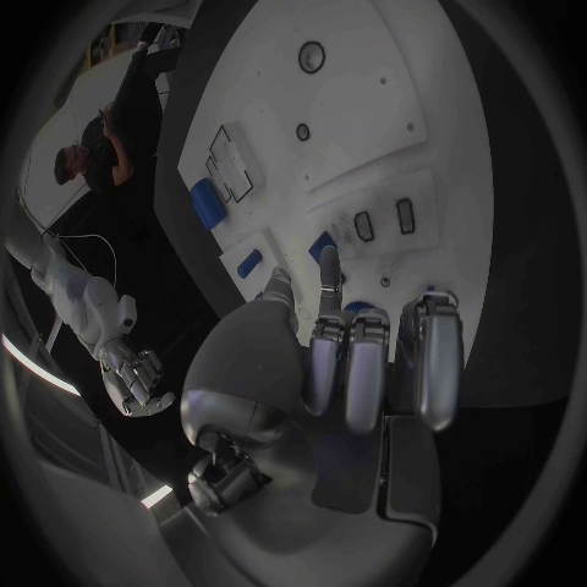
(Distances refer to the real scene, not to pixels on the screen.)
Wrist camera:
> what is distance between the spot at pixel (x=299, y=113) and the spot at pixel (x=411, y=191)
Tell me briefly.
Somewhere around 4 inches.
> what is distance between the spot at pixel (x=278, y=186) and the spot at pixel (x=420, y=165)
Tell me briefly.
Somewhere around 5 inches.
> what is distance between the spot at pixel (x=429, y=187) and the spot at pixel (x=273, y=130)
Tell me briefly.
Somewhere around 5 inches.
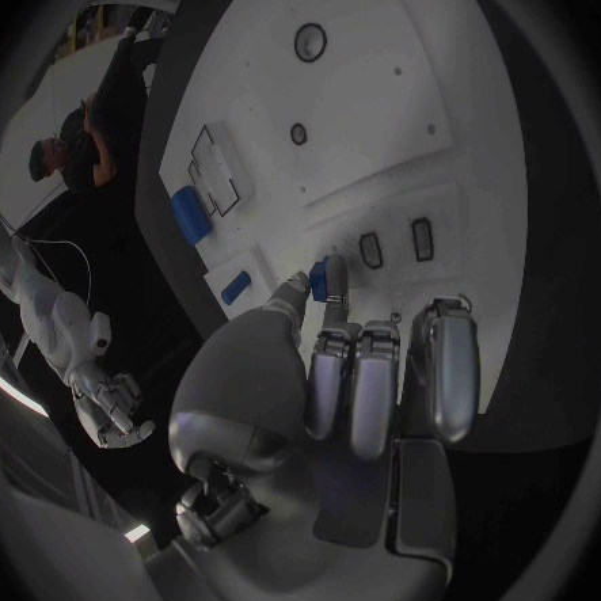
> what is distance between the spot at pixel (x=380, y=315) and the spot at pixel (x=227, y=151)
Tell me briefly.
Somewhere around 7 inches.
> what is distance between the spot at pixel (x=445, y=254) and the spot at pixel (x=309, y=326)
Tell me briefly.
Somewhere around 6 inches.
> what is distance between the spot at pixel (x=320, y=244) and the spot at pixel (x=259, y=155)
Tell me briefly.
Somewhere around 3 inches.
